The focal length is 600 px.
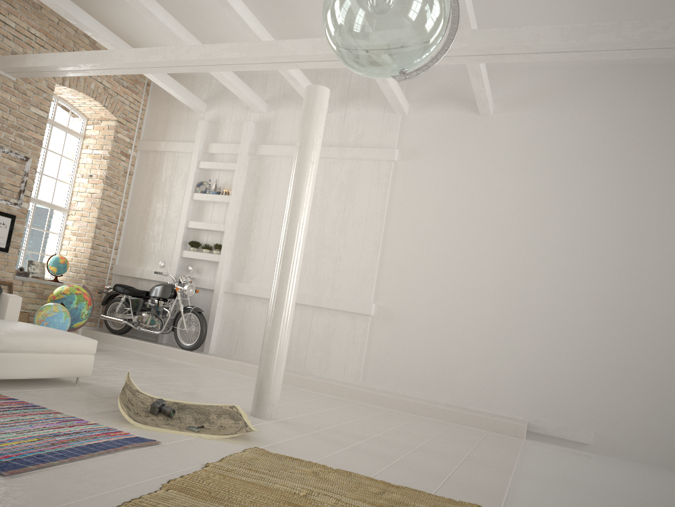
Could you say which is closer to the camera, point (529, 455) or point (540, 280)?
point (529, 455)

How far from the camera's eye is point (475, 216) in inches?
332

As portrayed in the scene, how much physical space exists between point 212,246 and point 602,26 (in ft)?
20.6

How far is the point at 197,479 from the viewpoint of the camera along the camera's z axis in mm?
3093

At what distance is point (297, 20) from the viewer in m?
7.93

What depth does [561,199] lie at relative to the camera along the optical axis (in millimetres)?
8133

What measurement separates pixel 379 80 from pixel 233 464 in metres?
5.66

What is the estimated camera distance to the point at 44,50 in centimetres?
815

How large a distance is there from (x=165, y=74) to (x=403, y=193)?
4.00 metres

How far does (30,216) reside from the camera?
904 centimetres

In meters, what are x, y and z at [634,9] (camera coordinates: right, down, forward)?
(3.13, -2.61, 6.92)

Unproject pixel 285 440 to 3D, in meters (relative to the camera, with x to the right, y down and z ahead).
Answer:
(-0.40, 1.42, 4.60)

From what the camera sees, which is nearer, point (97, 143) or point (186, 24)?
point (186, 24)

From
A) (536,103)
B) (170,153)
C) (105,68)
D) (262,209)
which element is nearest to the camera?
(105,68)

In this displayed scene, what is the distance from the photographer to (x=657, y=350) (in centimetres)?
754

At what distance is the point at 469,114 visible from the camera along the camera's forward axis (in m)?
8.67

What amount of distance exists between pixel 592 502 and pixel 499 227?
13.8 feet

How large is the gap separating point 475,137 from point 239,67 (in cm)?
366

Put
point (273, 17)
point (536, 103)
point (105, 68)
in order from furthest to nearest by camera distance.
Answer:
point (536, 103) > point (273, 17) > point (105, 68)

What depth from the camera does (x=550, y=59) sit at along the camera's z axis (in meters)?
5.50

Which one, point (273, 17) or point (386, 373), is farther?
point (386, 373)

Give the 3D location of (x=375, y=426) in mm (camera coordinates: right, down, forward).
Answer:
(367, 1735, 6189)

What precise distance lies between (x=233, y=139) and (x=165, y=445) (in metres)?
6.88
